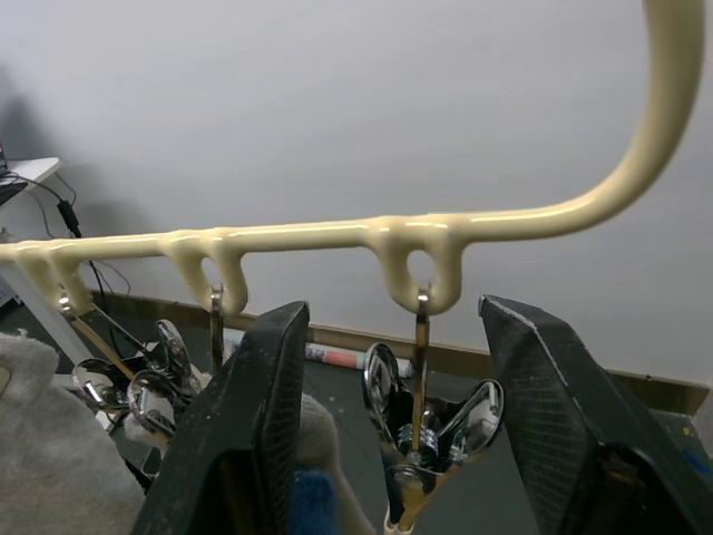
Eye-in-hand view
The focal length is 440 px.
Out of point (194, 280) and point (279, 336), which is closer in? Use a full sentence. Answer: Comparing how far point (194, 280) and point (279, 336) are from the camera, the nearer is point (279, 336).
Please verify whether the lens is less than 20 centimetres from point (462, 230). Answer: Yes.
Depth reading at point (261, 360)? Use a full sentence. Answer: The distance from the camera to point (261, 360) comes out to 7.3 centimetres.
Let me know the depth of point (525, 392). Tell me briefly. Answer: The z-distance from the camera to point (525, 392) is 8.0 centimetres.
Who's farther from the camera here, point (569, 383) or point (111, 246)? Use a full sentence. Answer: Between point (111, 246) and point (569, 383), the one that lies farther from the camera is point (111, 246).
